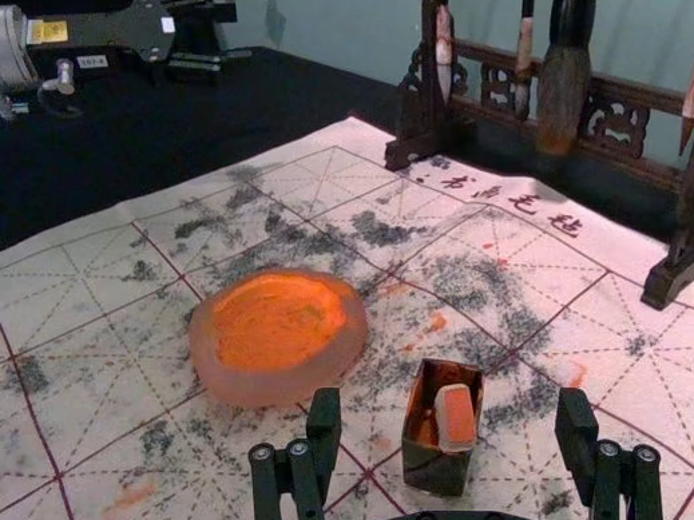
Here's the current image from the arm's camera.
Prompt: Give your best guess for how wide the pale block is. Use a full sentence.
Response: The pale block measures 1.3 centimeters across.

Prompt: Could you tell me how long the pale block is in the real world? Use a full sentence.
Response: Taking its longest dimension, the pale block measures about 2.3 centimeters.

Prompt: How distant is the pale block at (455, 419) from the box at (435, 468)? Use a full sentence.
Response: The pale block lies at a distance from the box of about 3.1 centimeters.

